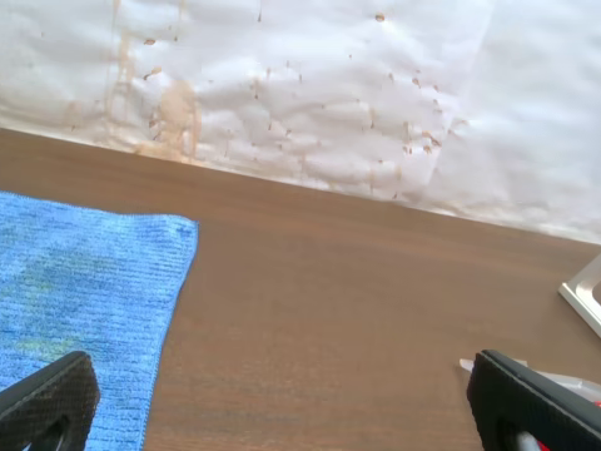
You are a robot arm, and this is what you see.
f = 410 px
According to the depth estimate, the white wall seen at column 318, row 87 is 0.573m from the camera.
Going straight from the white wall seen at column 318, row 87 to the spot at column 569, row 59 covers 0.349m.
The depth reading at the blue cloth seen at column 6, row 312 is 0.288m.
